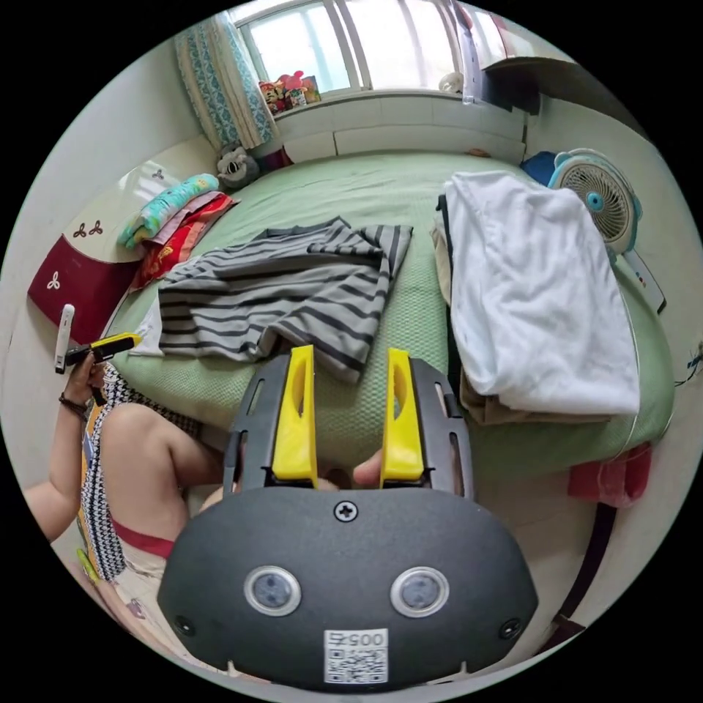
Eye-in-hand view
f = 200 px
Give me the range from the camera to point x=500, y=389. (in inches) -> 4.3in
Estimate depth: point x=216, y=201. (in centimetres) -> 73.1cm
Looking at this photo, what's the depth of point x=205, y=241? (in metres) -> 0.641m
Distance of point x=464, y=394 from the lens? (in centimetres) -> 17.5cm
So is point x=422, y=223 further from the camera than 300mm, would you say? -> yep
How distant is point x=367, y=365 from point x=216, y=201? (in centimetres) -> 117.9cm
